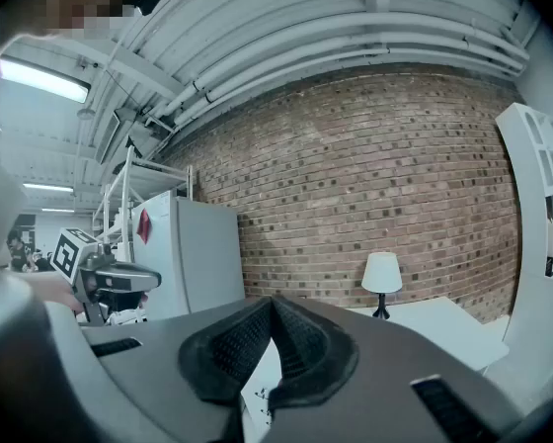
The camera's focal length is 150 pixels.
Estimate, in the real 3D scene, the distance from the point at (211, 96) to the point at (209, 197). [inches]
~36.0 inches
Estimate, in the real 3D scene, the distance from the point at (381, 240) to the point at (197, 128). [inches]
~80.1 inches
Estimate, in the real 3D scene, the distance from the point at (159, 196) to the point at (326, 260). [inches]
~39.1 inches
